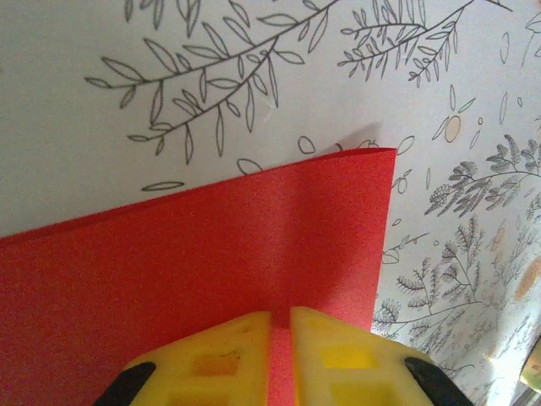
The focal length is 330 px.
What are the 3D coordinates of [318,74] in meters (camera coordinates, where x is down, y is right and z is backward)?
(-0.029, 0.010, -0.073)

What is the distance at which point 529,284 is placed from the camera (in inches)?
10.13

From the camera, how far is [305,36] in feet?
0.223

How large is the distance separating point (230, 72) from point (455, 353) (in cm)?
22.9

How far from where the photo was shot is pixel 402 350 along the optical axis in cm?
6.6

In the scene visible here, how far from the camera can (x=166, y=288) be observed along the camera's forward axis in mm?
69

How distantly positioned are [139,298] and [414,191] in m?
0.092

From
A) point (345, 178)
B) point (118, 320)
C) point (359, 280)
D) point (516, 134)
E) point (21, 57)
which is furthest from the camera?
point (516, 134)

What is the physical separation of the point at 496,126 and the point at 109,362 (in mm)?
153

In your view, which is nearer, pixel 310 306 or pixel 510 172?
pixel 310 306

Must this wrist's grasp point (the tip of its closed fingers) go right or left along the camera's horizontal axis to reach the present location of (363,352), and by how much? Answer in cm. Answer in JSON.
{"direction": "right", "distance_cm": 1.7}

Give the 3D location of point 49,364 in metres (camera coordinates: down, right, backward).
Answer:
(0.030, -0.042, -0.061)

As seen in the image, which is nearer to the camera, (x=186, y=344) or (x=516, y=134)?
(x=186, y=344)

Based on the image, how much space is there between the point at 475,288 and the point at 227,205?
0.176 meters

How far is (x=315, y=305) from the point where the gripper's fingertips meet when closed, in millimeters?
13

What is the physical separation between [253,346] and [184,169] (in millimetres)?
39

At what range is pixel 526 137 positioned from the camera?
152mm

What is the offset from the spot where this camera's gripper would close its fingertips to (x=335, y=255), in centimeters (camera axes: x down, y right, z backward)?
(-1.9, 1.6, -0.2)

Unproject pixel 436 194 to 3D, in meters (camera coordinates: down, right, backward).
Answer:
(-0.003, 0.061, -0.123)

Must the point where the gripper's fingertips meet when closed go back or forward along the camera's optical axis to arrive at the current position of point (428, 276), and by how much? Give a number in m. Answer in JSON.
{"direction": "forward", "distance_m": 0.051}

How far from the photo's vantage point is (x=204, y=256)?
0.234 feet

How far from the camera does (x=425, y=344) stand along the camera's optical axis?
6.79 inches

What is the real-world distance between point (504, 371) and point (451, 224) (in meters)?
0.291

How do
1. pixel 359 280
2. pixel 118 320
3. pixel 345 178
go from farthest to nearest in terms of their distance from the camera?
1. pixel 359 280
2. pixel 345 178
3. pixel 118 320

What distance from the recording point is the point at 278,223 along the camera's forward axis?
3.14 inches

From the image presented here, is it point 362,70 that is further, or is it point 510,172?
point 510,172

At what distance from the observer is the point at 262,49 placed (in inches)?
2.51
